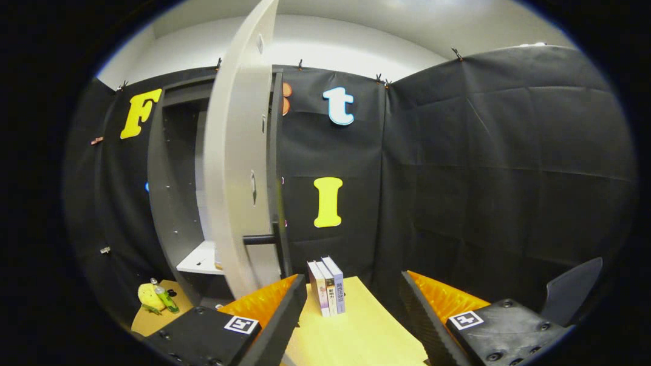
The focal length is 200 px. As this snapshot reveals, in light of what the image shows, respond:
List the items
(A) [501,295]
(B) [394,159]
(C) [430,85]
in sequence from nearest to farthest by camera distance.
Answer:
1. (A) [501,295]
2. (C) [430,85]
3. (B) [394,159]

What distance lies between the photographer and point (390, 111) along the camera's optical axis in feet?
3.584

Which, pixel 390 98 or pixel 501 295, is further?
pixel 390 98

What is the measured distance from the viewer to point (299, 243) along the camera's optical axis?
3.322 feet

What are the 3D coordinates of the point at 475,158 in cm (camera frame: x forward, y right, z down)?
(61.6, 58.3, -12.0)

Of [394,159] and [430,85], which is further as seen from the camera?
[394,159]

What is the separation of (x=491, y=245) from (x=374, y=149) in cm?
84.7

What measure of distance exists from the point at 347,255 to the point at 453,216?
65.4 centimetres

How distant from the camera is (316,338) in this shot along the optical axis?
0.448 meters

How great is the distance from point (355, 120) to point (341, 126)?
0.100 m

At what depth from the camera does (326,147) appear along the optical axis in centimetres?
104.0

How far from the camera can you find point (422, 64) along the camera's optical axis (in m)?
1.182

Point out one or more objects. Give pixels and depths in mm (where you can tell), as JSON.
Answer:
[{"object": "white shelf", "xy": [200, 258], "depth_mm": 525}, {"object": "tall dark shoe cabinet", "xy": [169, 172]}, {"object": "light wooden table", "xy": [348, 345]}, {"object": "dark bar handle", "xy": [261, 239]}, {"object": "small bottle", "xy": [163, 297]}]

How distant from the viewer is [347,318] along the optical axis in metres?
0.545

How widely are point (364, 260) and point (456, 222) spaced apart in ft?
2.120

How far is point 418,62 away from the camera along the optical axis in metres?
1.169

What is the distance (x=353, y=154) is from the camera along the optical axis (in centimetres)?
108.4

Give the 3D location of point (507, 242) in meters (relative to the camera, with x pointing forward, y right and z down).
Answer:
(0.464, 0.652, 0.244)
